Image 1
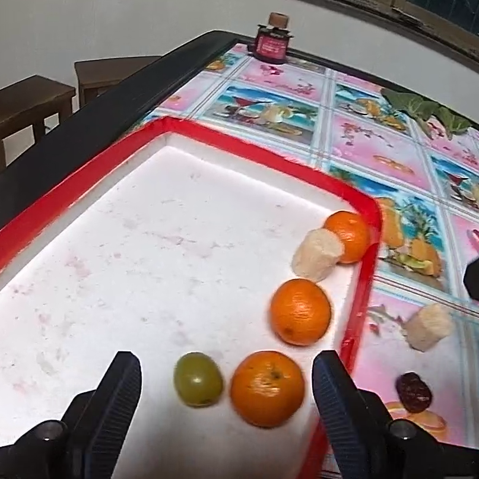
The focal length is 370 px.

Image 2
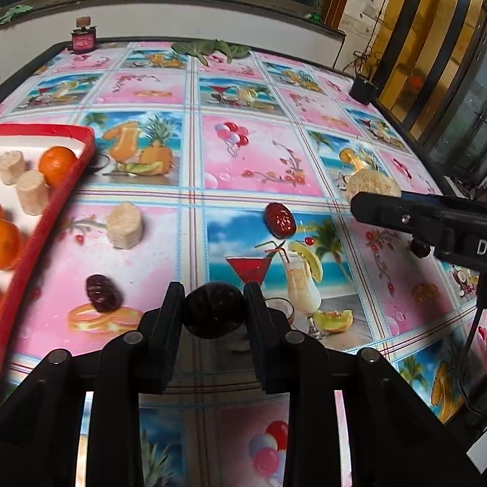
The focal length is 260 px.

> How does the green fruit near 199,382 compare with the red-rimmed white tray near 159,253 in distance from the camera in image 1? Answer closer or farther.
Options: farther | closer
closer
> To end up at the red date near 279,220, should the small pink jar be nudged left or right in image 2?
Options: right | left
right
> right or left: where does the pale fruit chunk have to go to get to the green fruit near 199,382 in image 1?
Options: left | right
left
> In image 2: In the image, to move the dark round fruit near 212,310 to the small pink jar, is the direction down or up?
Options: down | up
up
